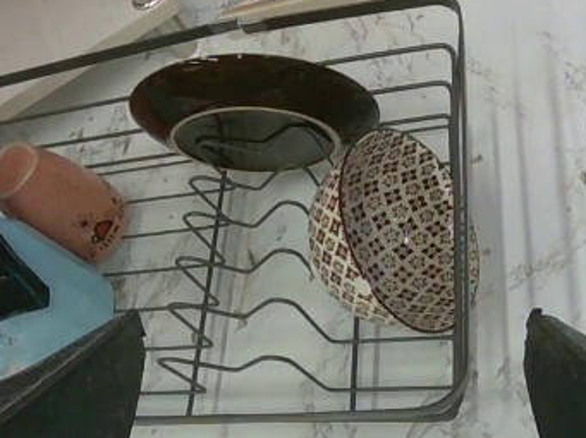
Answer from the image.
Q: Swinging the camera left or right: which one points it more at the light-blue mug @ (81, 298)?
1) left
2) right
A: 1
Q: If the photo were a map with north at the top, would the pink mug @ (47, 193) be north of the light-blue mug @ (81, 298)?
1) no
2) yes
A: 2
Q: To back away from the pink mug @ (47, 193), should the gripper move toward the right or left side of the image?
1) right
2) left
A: 1
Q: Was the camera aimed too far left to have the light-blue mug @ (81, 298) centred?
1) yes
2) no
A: 2
